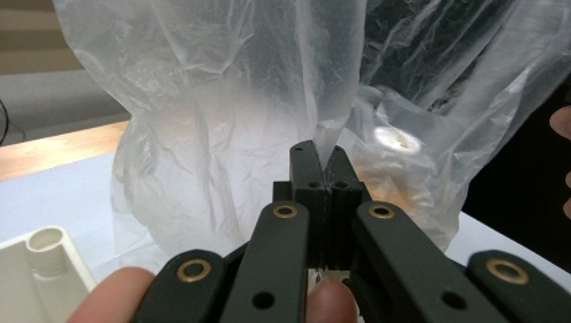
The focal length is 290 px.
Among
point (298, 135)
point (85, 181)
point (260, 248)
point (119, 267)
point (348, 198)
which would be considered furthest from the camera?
point (85, 181)

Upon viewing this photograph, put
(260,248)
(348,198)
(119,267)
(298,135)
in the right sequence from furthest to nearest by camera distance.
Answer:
1. (119,267)
2. (298,135)
3. (348,198)
4. (260,248)

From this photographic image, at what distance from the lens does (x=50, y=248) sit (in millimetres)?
167

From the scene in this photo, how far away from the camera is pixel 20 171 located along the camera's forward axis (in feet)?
1.098

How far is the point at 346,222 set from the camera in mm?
87

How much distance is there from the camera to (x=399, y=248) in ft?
0.202

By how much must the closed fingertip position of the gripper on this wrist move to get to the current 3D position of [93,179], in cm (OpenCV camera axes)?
(-22.2, 1.8, 21.0)

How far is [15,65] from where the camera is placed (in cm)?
113.5

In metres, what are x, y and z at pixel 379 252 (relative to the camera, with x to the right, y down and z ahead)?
(0.020, 0.019, 0.062)

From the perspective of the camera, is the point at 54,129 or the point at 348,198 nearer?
the point at 348,198

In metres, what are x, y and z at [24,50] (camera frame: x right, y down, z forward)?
(-1.015, -0.434, 1.131)

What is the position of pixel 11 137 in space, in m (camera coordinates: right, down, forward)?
(-1.240, -0.107, 1.313)

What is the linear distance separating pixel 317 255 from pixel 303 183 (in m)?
0.023

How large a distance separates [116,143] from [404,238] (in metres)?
0.440

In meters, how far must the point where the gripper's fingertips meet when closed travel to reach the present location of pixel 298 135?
0.050

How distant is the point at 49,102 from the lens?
5.145 feet

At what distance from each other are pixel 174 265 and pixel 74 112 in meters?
1.921

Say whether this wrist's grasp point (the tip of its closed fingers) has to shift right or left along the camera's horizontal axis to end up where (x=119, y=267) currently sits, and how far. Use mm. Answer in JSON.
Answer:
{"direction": "left", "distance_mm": 152}

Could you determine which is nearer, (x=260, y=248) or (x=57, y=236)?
(x=260, y=248)

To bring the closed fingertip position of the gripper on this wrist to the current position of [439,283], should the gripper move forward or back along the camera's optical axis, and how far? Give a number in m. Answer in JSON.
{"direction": "back", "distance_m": 0.060}

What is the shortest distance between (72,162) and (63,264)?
0.243 m

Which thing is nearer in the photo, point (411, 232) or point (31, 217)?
point (411, 232)

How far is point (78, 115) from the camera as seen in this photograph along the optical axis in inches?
62.09

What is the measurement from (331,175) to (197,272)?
52 millimetres

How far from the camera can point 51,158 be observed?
36.2 cm

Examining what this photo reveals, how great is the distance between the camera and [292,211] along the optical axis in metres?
0.076

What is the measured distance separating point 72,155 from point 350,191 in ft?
1.353
